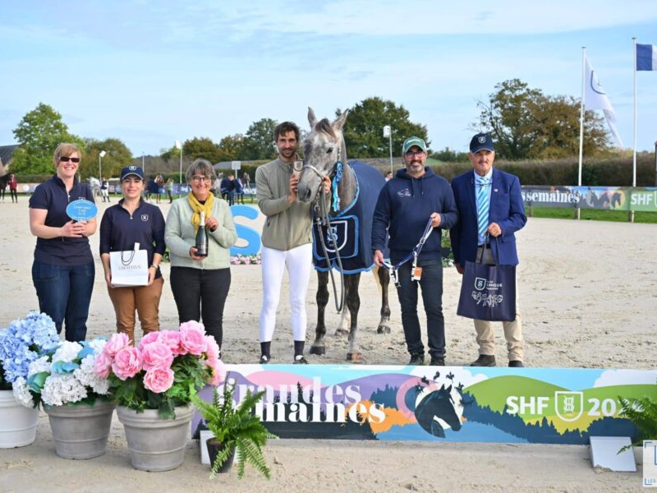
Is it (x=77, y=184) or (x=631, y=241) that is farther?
(x=631, y=241)

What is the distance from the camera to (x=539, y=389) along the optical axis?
4237 millimetres

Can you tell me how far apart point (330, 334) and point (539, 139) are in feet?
148

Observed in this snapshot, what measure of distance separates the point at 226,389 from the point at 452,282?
7.86 m

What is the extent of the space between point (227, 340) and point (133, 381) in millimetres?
3456

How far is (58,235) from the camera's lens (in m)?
5.21

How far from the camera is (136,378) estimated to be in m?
3.88

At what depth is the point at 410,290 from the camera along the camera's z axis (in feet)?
19.0

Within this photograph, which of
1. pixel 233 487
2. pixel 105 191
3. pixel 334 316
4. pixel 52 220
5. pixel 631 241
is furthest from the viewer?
pixel 105 191

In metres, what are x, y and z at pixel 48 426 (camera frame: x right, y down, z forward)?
(-1.94, 1.25, 4.80)

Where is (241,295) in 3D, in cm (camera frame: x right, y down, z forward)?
(-129, 72, 1022)

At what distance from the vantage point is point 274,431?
4.33m

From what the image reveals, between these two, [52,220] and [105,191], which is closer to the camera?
[52,220]

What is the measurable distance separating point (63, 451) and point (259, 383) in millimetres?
1216

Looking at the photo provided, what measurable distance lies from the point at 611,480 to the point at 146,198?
39.3 meters

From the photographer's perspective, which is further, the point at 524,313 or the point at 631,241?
the point at 631,241

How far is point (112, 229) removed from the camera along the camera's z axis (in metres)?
5.45

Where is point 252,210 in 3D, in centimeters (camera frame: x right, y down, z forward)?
(-146, -69, 1331)

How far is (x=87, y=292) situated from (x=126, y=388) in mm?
1894

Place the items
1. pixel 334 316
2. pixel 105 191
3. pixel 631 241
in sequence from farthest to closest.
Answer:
1. pixel 105 191
2. pixel 631 241
3. pixel 334 316

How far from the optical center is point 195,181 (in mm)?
5413

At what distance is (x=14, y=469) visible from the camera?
396cm

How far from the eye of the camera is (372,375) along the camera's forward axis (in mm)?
4333
